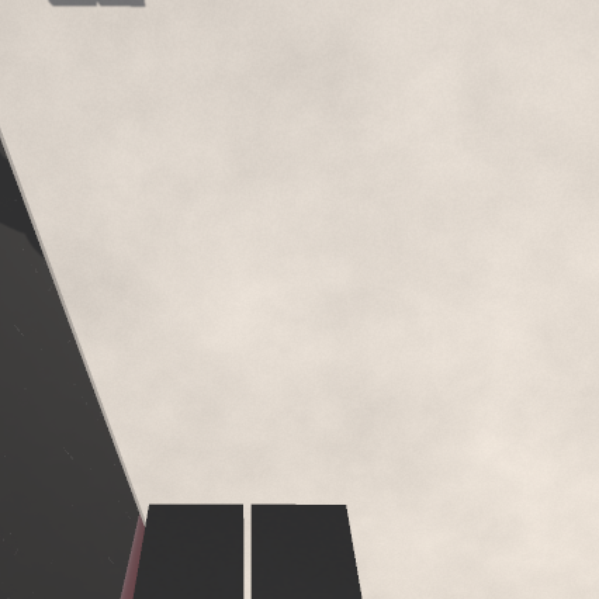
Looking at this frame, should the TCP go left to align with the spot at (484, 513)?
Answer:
nope
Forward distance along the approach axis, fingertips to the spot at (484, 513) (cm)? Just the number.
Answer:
19.8
